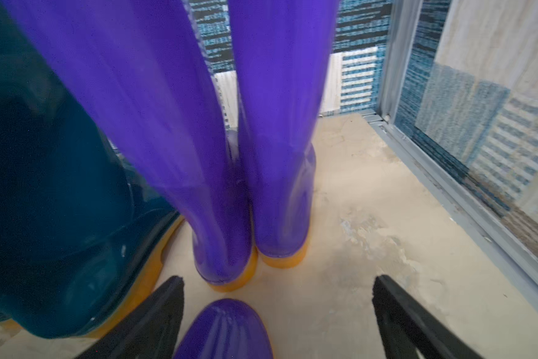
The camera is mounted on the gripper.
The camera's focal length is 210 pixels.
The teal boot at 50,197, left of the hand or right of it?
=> left
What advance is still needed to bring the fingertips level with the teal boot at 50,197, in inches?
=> 2.3 inches
